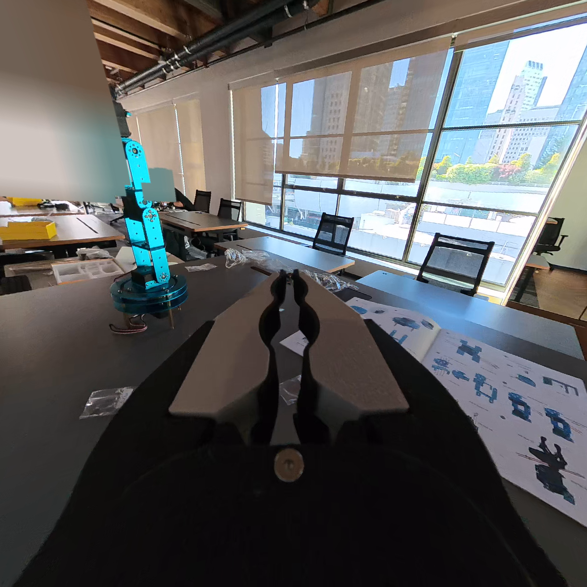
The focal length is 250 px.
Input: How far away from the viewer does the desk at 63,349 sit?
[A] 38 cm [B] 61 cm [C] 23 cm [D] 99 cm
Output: [A]
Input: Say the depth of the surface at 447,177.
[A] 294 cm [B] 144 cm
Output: [A]
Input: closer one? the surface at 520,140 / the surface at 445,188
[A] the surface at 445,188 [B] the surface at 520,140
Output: [B]
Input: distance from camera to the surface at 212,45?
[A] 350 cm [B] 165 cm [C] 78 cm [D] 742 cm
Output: [A]
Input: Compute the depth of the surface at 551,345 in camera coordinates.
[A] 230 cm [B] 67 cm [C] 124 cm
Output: [C]
